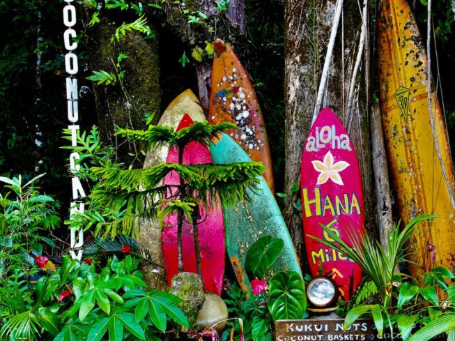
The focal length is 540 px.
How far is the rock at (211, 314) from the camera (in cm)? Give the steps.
Endpoints: (214, 293), (203, 328)
Physical size ≈ 18.4 cm
Size in the image = √((214 − 203)² + (328 − 293)²) = 37 px
Distance = focal length × physical size ÷ size in the image = 540 × 18.4 ÷ 37 = 268.5 cm
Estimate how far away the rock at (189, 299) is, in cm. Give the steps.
Endpoints: (172, 277), (196, 318)
Physical size ≈ 23.1 cm
Size in the image = √((196 − 172)² + (318 − 277)²) = 48 px
Distance = focal length × physical size ÷ size in the image = 540 × 23.1 ÷ 48 = 259.9 cm
